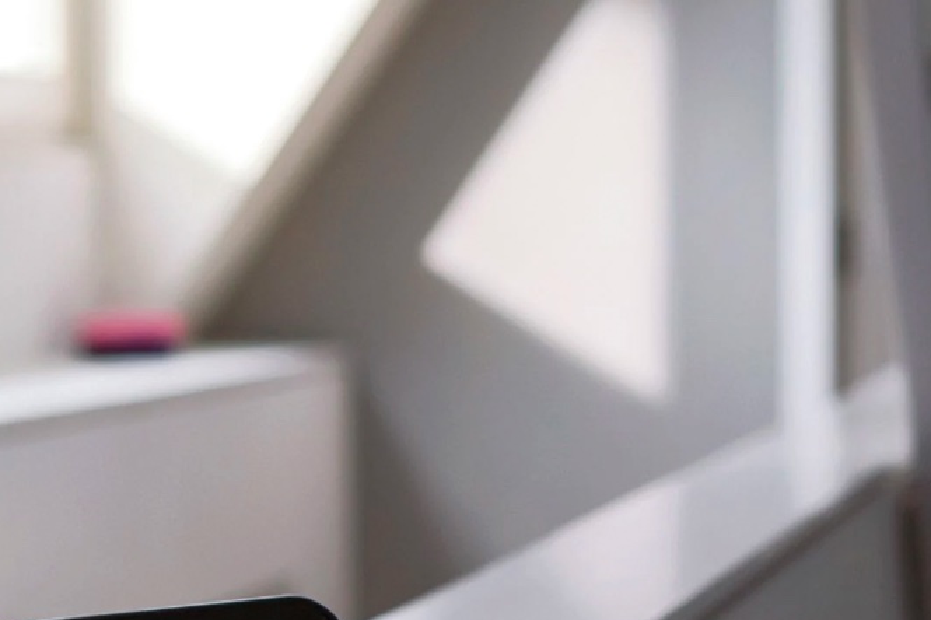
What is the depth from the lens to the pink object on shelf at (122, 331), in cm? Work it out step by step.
Edge pixels: (74, 333), (185, 333)
Actual size parallel to the image plane ≈ 16.7 cm
Apparent size = 185 - 74 = 111 px
Focal length ≈ 2000 px
Depth = focal length · actual size / apparent size = 2000 · 16.7 / 111 = 300.9 cm
